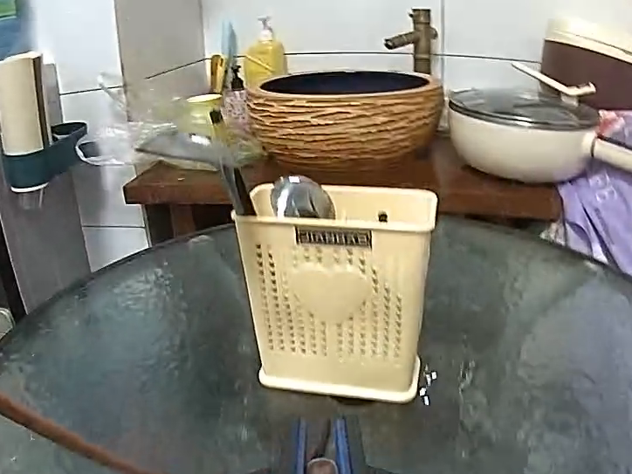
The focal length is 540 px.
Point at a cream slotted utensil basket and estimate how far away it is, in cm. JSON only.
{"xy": [334, 292], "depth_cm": 39.6}
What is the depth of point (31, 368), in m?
0.492
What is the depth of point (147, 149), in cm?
92.2
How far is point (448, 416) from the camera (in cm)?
41.8
